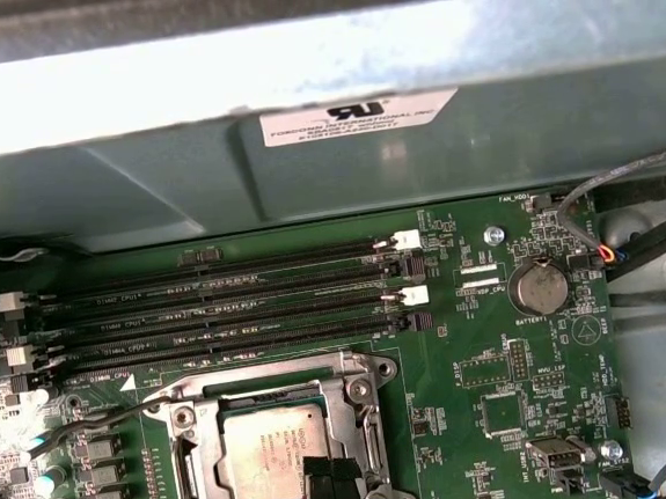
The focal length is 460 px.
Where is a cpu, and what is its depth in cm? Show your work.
Pixel: (271, 453)
Endpoints: (224, 470), (328, 451)
Apparent size = √((328 − 224)² + (470 − 451)²) = 106 px
Actual size ≈ 4.1 cm
Depth = focal length × actual size / apparent size = 460 × 4.1 / 106 = 17.8 cm
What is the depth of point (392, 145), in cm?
9.3
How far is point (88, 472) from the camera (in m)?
0.182
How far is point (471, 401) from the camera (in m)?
0.185
